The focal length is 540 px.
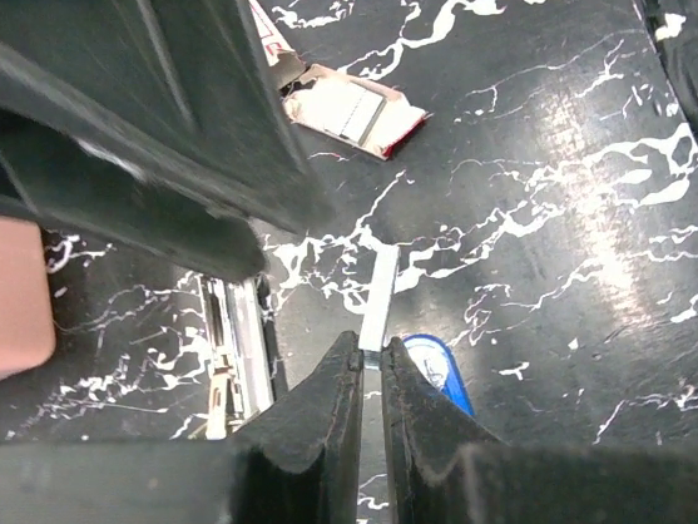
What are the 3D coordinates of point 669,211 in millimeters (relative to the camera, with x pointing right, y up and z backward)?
(175, 28, -285)

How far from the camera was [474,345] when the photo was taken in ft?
0.994

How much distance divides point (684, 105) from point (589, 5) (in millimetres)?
81

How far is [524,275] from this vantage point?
30.1 cm

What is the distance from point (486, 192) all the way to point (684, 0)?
157 millimetres

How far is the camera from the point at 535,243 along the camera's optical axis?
0.992 feet

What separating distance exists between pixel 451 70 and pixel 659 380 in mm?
214

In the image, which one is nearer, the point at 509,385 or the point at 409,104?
the point at 509,385

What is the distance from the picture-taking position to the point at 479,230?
31.3 cm

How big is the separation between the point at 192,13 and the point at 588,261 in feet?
0.796

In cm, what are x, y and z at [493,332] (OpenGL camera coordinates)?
(8.2, -4.0, -30.1)

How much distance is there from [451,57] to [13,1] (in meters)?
0.270

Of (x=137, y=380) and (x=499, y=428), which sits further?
(x=137, y=380)

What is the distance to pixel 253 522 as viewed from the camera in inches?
1.46

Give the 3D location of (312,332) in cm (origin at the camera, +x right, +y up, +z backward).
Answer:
(-2.1, -4.3, -33.1)

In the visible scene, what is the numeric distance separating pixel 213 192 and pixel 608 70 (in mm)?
274

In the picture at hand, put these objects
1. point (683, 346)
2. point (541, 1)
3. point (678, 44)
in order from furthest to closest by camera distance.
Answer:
point (541, 1) > point (678, 44) > point (683, 346)

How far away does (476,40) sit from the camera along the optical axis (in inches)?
13.02

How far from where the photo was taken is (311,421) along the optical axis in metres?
0.085

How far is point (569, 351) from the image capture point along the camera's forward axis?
0.288 m

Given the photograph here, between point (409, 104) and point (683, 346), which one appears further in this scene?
point (409, 104)

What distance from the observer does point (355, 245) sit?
0.332 meters

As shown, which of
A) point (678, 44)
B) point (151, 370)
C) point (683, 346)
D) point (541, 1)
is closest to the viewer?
point (683, 346)
